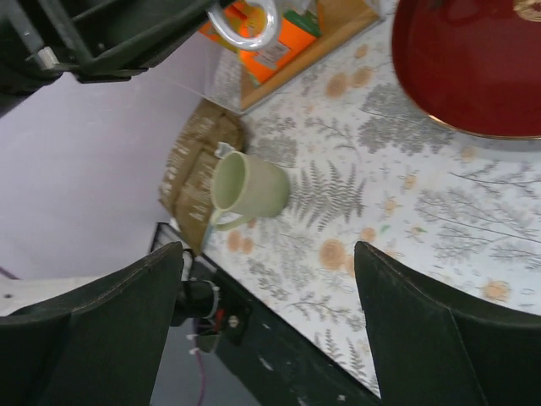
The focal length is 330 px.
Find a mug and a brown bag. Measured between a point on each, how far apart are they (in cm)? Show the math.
Mug: pixel (248, 186), depth ≈ 44.5 cm
Brown bag: pixel (192, 161), depth ≈ 63.9 cm
Offset in the image plane ≈ 13.6 cm
Depth offset = 63.9 − 44.5 = 19.4 cm
Straight-line distance = √(offset in the image plane² + depth offset²) = √(13.6² + 19.4²) = 23.7 cm
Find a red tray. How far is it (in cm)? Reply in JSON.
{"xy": [467, 55], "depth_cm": 34.0}
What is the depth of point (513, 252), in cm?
28.5
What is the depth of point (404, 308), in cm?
9.2
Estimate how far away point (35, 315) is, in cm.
6.8
